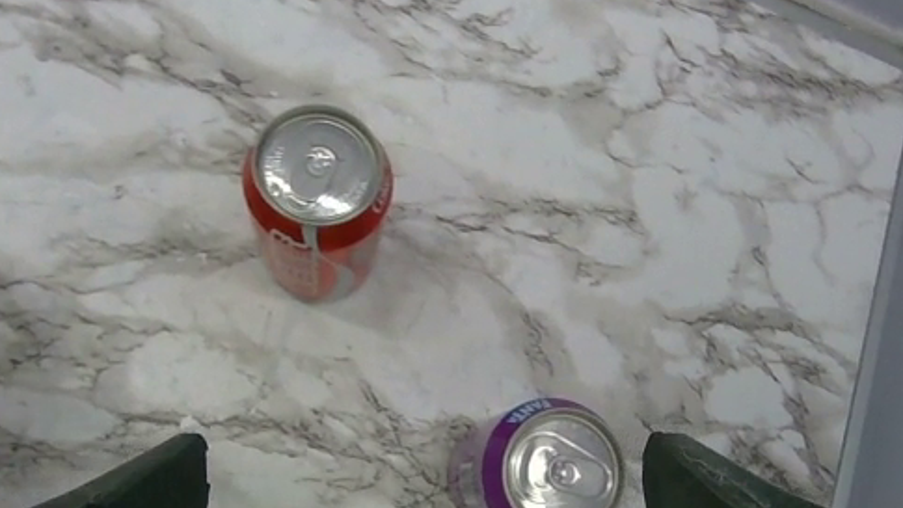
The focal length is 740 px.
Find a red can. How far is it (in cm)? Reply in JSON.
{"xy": [317, 179], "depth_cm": 30.4}
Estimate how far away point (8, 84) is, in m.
0.399
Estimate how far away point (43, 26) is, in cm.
40.8
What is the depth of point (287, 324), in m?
0.406
